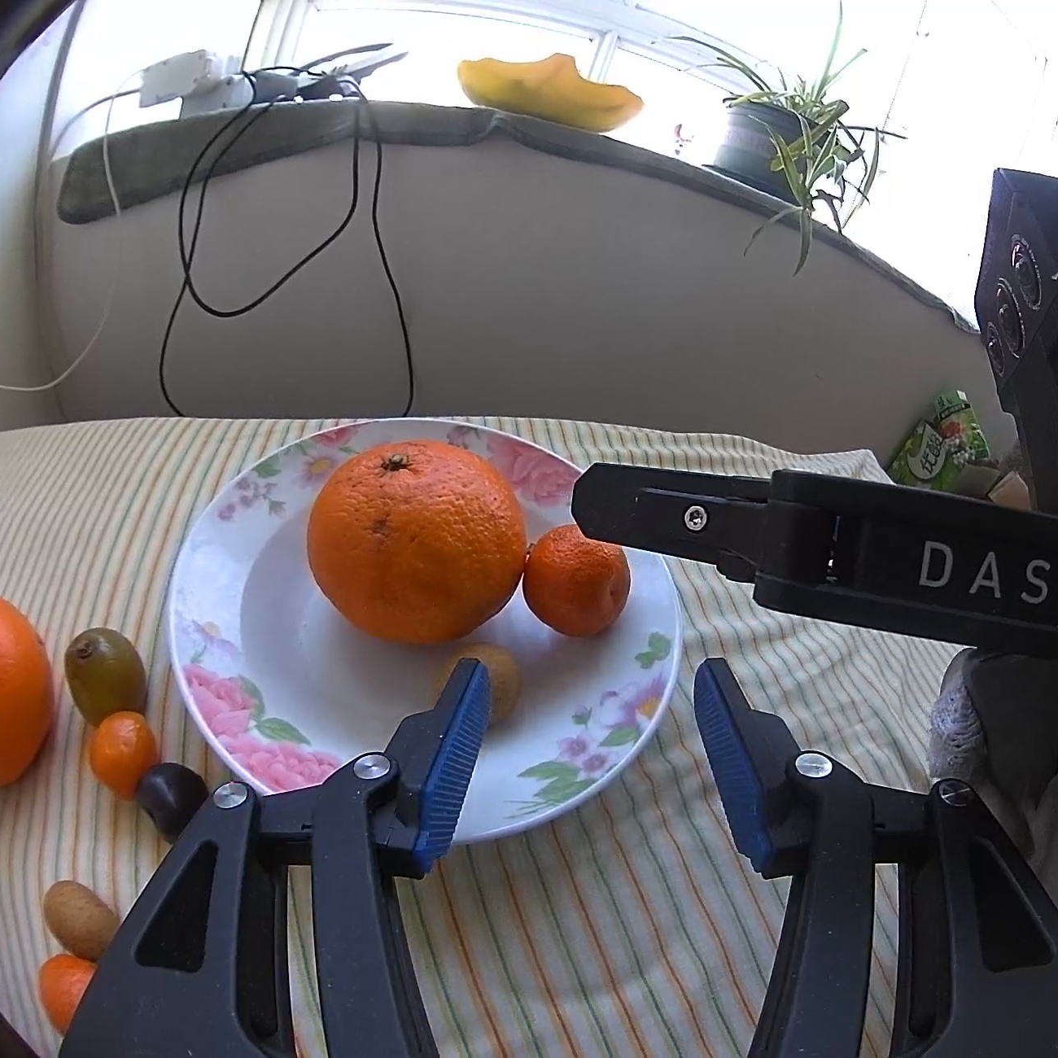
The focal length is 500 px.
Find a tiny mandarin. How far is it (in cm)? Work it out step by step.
Pixel: (577, 578)
Endpoints: (527, 559), (623, 606)
Size in pixels = √((623 - 527)² + (606 - 559)²) = 107 px
True size ≈ 3.6 cm
Depth = focal length × true size / size in pixels = 500 × 3.6 / 107 = 16.8 cm
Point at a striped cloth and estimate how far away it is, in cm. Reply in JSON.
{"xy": [618, 927], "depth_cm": 11.6}
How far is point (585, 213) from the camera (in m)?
0.371
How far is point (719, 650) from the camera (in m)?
0.210
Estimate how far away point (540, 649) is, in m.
0.178
